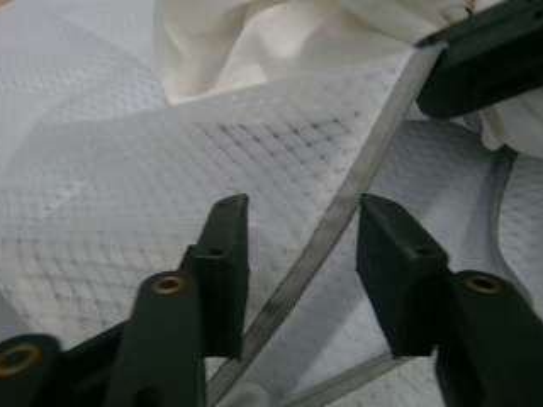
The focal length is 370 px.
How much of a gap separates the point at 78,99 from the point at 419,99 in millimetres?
200

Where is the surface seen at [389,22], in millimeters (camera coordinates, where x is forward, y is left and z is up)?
(134, -43, 66)

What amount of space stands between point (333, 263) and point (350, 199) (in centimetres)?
6.3

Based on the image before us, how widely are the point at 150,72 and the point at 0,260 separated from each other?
0.14 m

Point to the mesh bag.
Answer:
(117, 170)

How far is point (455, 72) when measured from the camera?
0.10m

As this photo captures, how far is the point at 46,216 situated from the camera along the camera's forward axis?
6.60 inches

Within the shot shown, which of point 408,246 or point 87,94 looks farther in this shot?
point 87,94

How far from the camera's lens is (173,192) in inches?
6.32

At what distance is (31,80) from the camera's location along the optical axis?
0.770ft

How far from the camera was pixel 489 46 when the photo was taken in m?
0.10

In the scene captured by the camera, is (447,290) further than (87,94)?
No

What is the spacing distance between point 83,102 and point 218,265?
0.20m

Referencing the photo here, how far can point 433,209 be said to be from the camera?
0.555 feet

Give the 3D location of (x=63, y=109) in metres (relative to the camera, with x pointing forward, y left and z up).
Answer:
(0.217, 0.124, 0.056)

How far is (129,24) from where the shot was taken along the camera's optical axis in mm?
262

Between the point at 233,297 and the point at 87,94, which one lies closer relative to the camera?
the point at 233,297

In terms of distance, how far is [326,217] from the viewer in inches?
3.75
